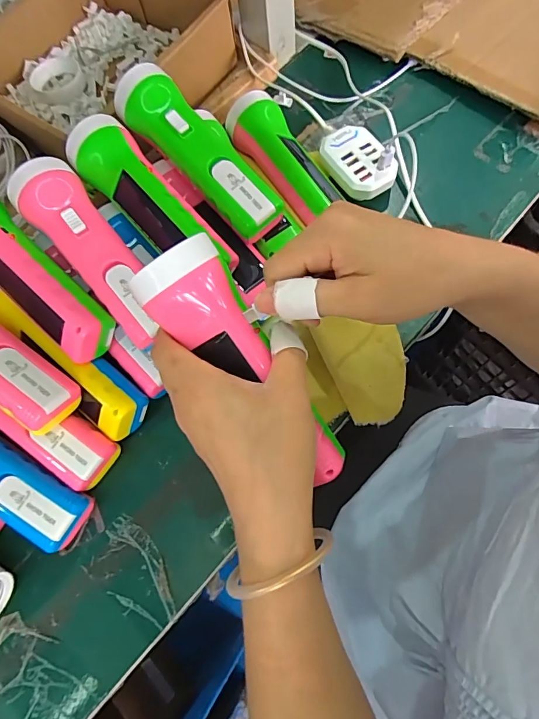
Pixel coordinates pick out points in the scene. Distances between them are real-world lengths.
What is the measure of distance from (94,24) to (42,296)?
0.38m

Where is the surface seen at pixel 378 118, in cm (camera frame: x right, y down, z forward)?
(11.1, -24.6, 43.3)

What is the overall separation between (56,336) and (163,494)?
5.63 inches

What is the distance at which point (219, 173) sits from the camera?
1.085 ft

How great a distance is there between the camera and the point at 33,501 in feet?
0.97

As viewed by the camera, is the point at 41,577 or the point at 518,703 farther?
the point at 41,577

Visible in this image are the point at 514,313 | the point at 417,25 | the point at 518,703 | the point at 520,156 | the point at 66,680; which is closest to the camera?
the point at 518,703

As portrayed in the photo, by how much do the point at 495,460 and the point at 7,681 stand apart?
39.8 cm

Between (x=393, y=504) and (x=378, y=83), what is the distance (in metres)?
0.44

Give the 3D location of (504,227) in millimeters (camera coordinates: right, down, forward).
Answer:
(214, -121, 388)

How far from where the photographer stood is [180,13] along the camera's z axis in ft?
1.49

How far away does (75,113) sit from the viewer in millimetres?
439

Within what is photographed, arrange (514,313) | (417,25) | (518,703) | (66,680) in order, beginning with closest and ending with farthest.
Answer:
(518,703), (514,313), (66,680), (417,25)

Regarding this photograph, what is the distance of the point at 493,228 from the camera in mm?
389

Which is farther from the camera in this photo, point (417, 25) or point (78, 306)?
point (417, 25)

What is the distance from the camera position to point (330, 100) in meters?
0.44

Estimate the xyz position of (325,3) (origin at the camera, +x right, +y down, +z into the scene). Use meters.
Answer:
(0.063, -0.403, 0.481)

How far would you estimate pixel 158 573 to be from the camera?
0.31 metres

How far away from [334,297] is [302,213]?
0.601ft

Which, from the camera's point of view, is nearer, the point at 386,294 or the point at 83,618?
the point at 386,294

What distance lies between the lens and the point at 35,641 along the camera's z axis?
0.30 meters

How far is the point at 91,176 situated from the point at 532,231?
1.481 ft

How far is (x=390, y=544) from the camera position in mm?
412
